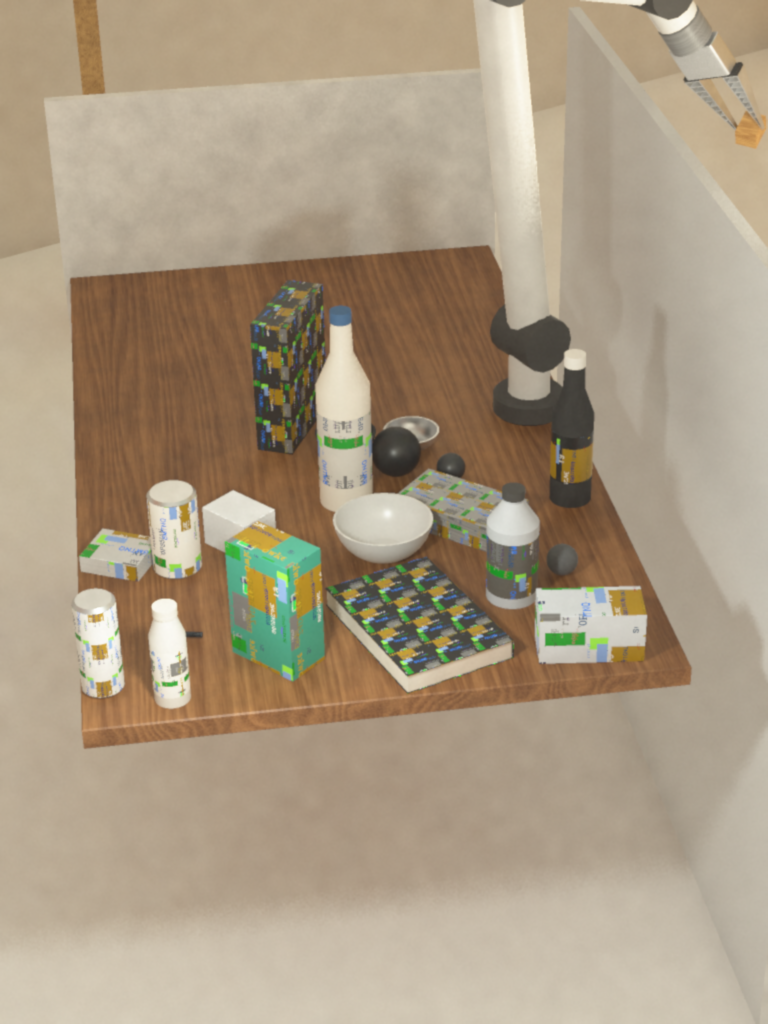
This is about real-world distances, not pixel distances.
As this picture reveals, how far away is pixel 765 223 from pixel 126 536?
304.1 centimetres

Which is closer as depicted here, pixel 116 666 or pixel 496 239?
pixel 116 666

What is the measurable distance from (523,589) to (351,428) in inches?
13.87

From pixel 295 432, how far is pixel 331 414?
230 millimetres

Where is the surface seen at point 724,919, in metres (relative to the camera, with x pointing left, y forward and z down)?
(-0.512, 2.929, 0.613)

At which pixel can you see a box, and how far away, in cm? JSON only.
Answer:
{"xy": [590, 625], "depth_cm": 243.2}

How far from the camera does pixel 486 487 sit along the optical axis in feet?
9.04

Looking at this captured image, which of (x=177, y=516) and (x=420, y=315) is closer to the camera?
(x=177, y=516)

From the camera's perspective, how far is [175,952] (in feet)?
9.72

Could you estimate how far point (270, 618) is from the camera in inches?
95.04

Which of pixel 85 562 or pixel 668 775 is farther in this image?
pixel 668 775

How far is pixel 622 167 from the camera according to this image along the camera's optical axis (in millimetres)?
3115

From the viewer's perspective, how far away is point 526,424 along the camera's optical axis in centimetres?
298.2

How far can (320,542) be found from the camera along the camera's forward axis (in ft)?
8.91

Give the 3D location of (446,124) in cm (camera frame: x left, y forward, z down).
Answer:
(-11.0, 343.7, -68.4)

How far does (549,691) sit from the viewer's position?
2.44m

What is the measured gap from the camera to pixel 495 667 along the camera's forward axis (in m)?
2.46

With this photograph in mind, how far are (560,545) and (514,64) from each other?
0.67 meters
